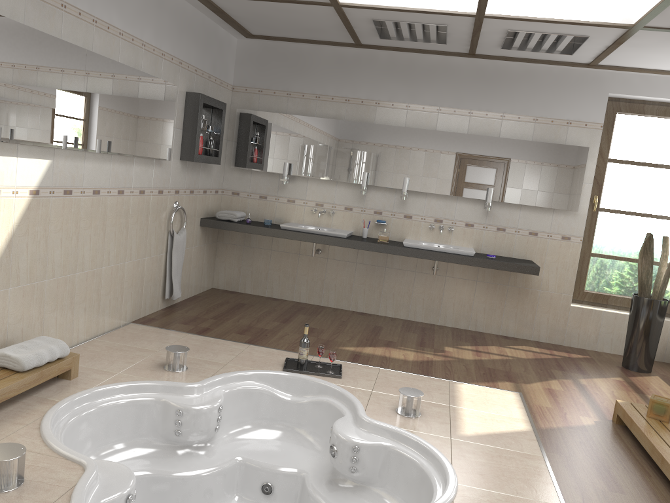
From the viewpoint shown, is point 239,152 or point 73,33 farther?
point 239,152

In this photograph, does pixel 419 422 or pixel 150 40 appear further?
pixel 150 40

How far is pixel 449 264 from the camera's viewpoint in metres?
5.77

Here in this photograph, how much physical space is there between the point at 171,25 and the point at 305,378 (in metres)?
2.93

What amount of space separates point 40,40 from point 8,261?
1195mm

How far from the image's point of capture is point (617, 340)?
5550mm

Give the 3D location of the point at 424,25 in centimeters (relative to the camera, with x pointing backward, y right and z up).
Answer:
(-492, 76, 191)

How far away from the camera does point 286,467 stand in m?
3.44

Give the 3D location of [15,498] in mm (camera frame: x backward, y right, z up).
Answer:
(-2179, -1200, -925)

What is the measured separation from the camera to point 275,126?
5861 millimetres

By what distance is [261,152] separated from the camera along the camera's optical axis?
19.4 ft

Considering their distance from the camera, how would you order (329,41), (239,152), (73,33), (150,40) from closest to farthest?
(73,33) < (150,40) < (329,41) < (239,152)

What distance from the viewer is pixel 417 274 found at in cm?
584

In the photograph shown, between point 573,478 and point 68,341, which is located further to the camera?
point 68,341

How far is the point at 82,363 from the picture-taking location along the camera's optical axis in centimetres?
362

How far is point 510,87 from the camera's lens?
550cm

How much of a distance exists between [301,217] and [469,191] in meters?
1.71

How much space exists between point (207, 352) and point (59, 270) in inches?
44.2

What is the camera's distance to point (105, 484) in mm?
2426

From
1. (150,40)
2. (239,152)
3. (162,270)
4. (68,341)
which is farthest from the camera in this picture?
(239,152)

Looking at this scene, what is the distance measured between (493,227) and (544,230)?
475 millimetres

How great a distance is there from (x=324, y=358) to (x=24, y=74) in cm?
264

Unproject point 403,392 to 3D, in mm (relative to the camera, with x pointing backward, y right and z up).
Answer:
(-3434, 405, -834)
